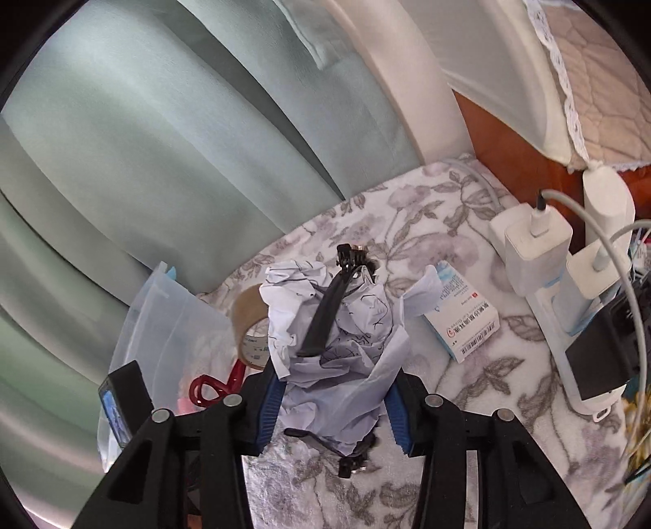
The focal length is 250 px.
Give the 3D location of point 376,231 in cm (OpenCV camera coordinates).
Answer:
(6.0, -6.9, 30.8)

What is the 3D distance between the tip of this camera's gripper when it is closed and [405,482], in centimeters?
13.0

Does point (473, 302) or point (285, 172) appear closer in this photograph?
point (473, 302)

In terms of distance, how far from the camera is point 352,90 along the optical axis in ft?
0.76

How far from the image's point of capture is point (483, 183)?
9.48 inches

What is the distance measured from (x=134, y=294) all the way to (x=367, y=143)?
1.704ft

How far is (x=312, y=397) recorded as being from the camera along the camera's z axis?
0.337ft

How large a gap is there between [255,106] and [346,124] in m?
0.11

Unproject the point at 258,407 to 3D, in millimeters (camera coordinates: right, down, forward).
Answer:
(-25, 42, 78)

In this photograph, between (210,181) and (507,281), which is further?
(210,181)

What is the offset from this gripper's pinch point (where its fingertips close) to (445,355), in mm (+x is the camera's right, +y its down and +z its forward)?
(94, 20, 55)

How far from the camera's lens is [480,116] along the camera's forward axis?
17.9cm

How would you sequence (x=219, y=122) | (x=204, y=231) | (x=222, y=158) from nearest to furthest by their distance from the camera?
(x=219, y=122) → (x=222, y=158) → (x=204, y=231)

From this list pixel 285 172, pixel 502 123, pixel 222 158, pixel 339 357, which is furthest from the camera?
pixel 285 172

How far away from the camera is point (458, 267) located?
0.21 meters

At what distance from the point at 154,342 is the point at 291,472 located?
0.730 feet

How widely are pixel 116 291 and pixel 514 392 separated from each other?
0.64 meters

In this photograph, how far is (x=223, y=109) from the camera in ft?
0.70

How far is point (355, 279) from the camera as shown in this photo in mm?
118

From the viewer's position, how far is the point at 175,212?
1.077 ft

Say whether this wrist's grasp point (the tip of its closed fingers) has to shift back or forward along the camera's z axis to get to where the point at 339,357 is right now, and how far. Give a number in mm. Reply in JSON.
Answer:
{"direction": "back", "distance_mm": 28}

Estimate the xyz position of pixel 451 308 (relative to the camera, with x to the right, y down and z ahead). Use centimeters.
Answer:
(9.3, 1.7, 17.5)

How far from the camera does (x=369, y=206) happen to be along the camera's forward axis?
34.4cm

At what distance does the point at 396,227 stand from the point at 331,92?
0.18m

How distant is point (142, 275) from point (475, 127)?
61.5cm

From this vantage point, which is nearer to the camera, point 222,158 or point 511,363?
point 511,363

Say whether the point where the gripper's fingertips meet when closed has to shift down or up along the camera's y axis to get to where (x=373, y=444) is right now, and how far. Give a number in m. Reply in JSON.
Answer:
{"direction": "down", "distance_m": 0.096}
